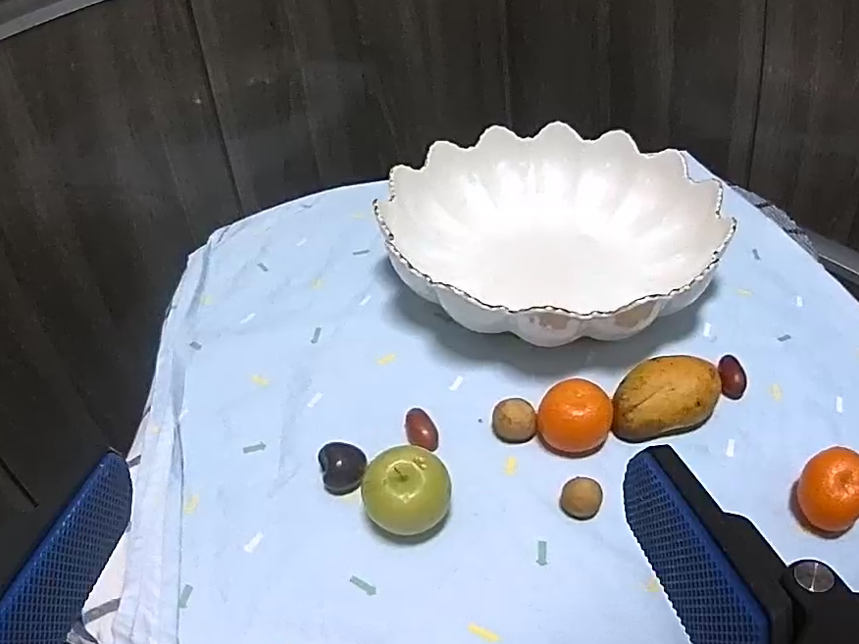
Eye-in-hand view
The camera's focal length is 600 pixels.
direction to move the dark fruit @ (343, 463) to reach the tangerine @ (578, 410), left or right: right
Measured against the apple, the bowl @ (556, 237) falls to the right in the image.
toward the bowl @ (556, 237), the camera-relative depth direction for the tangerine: farther
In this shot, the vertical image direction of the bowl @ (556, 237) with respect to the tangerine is up.
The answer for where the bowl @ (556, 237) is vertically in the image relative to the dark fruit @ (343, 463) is up.
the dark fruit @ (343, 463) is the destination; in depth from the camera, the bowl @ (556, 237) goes closer
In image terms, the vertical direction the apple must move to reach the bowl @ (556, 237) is up.
